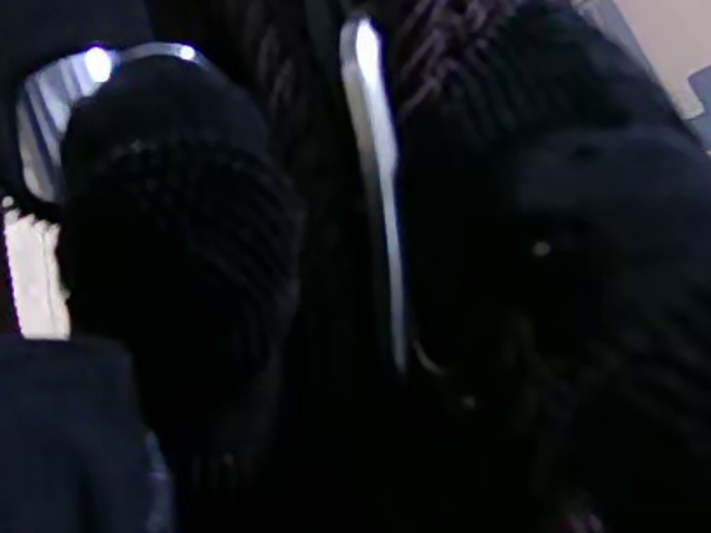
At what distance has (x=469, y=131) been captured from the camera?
0.307ft

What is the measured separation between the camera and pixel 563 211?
0.08 meters

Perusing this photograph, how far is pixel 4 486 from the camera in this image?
5.0 centimetres

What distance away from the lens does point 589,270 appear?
79 mm

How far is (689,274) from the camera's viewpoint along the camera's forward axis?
74 mm
